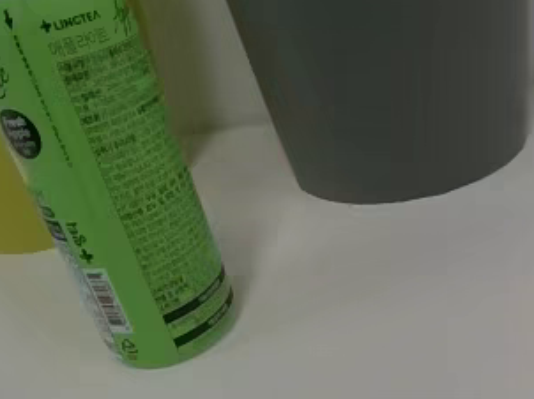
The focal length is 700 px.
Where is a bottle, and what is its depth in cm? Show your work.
Location: (57, 53)
Endpoints: (2, 131), (151, 61)
Apparent size = √((151 - 2)² + (131 - 61)²) = 165 px
Real size ≈ 6.1 cm
Distance from the camera = focal length × real size / apparent size = 700 × 6.1 / 165 = 25.9 cm
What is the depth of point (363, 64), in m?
0.362
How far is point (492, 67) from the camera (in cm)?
38.1
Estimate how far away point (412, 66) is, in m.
0.362
